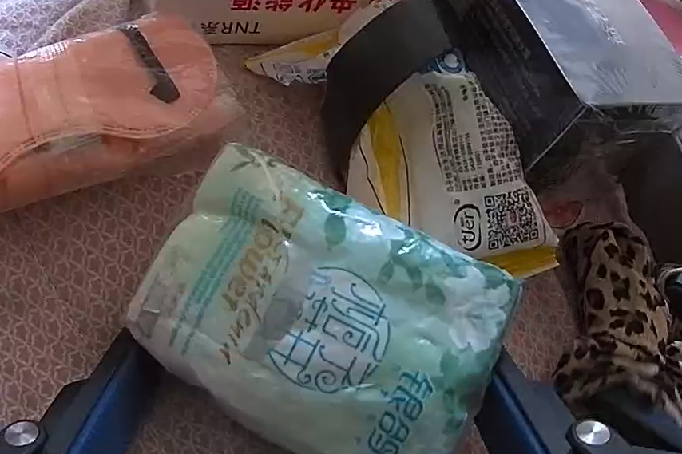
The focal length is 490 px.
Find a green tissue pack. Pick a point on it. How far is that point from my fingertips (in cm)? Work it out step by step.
Where the fingertips would meet: pixel (308, 332), depth ≈ 13.1 cm
Green tissue pack: pixel (323, 325), depth ≈ 9.0 cm
Ahead = object depth − fingertip depth = 9.0 − 13.1 = -4.1 cm
Right of the fingertips ≈ 0.3 cm
Down from the fingertips ≈ -1.2 cm
Distance = √(ahead² + right² + down²) = √((-4.1)² + 0.3² + (-1.2)²) = 4.3 cm
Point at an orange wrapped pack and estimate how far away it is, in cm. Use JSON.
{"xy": [49, 132], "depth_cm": 10.1}
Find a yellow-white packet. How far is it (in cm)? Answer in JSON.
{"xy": [442, 155], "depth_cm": 12.5}
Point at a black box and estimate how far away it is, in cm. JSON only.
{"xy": [562, 36], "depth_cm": 11.5}
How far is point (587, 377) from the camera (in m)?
0.124
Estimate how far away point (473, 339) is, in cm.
9.0
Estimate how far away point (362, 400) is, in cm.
8.6
